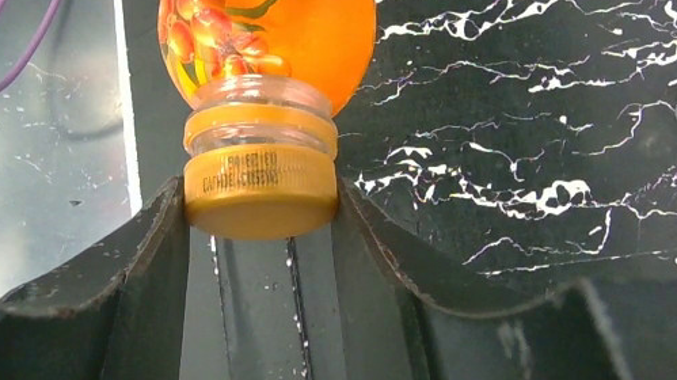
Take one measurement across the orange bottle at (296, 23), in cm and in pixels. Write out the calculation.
Real size ≈ 6.1 cm
Edges: (159, 32), (374, 18)
Size in the image = √((374 - 159)² + (32 - 18)²) = 215 px
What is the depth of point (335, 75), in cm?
14.4
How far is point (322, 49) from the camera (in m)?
0.14
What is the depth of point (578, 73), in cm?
44.1
